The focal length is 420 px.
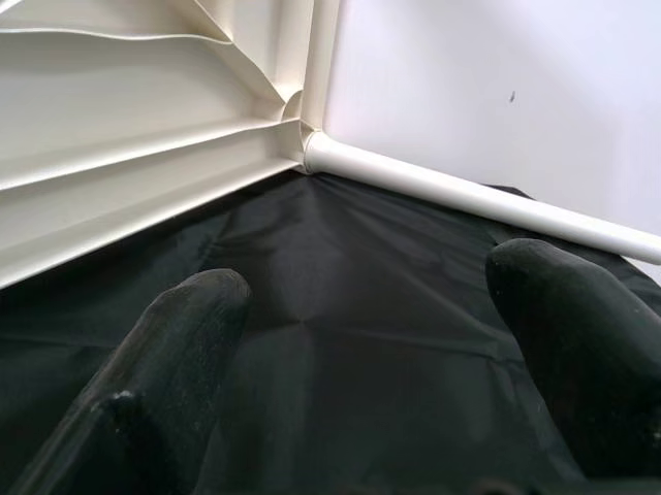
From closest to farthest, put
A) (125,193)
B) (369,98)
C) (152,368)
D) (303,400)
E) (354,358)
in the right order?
(152,368), (303,400), (354,358), (125,193), (369,98)

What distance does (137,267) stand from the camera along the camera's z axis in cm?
25.2

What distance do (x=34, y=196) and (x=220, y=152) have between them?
15.2 centimetres

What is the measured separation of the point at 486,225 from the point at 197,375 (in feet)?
1.097

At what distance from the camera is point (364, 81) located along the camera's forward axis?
0.450 metres

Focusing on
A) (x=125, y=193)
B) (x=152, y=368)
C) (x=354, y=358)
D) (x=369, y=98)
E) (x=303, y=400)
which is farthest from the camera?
(x=369, y=98)

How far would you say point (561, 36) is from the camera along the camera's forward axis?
1.487ft

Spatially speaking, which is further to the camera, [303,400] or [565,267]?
[303,400]

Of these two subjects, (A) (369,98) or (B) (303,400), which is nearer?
(B) (303,400)

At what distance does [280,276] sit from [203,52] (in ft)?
0.550

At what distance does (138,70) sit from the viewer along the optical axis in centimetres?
25.1

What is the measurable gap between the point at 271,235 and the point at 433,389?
16.3 centimetres

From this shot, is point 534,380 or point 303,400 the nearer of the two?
point 534,380

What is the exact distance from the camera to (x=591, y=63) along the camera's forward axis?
46.7 cm

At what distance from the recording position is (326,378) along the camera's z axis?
0.196 meters

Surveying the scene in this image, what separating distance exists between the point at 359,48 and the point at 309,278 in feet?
0.938

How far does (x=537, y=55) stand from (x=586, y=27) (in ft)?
0.177

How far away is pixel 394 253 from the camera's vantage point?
30.5cm

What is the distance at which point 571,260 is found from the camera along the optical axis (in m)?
0.080

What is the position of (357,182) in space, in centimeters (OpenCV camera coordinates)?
(2.7, -6.2, 41.9)

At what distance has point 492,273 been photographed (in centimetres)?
9.9

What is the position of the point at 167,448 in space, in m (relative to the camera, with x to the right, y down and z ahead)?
(-0.025, 0.032, 0.064)

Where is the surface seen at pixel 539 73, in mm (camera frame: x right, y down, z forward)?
(236, -192, 468)
